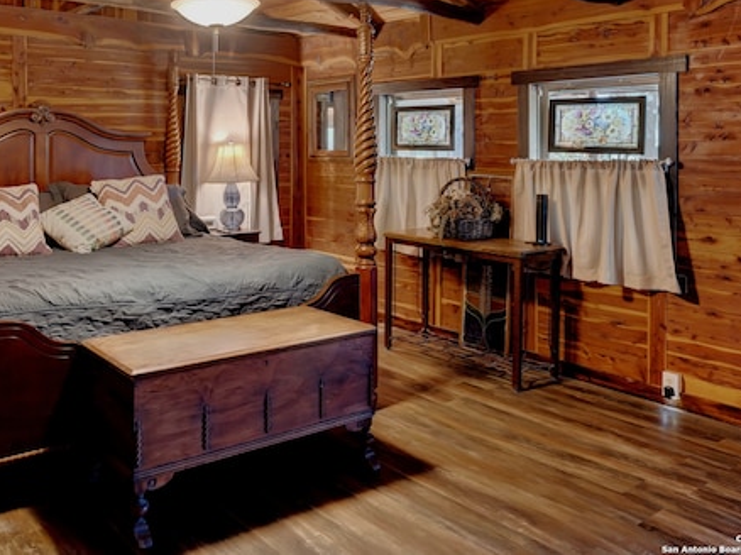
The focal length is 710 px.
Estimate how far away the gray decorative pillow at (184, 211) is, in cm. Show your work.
Endpoints: (167, 185), (200, 236)
Real span ≈ 42.7 cm
Span in pixels = √((200 − 167)² + (236 − 185)²) = 61 px
Distance from the camera = focal length × real span / span in pixels = 710 × 42.7 / 61 = 497.0 cm
